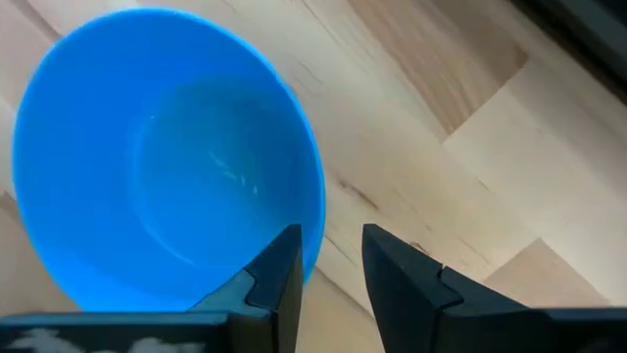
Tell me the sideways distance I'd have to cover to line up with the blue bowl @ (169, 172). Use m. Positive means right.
-0.078
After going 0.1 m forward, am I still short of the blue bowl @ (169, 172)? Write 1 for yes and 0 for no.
0
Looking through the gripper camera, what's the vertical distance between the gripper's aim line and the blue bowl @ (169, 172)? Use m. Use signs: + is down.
-0.003
